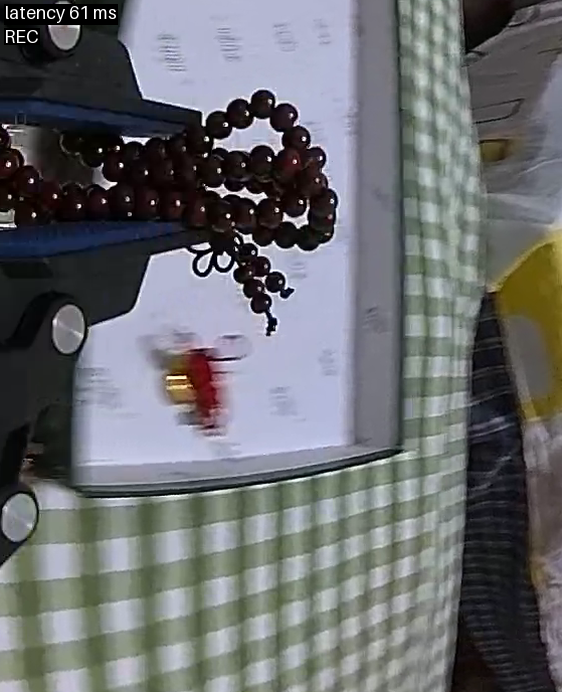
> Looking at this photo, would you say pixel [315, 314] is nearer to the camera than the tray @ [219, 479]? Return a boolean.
False
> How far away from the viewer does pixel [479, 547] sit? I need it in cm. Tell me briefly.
Pixel [479, 547] sits about 85.0 cm away.
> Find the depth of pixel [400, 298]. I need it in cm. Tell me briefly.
Estimated at 35.4 cm.
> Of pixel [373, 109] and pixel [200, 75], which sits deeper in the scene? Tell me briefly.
Pixel [373, 109] is more distant.
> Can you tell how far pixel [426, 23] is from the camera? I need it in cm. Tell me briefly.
Maybe 46.2 cm.
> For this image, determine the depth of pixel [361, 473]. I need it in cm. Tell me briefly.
It's 37.7 cm away.
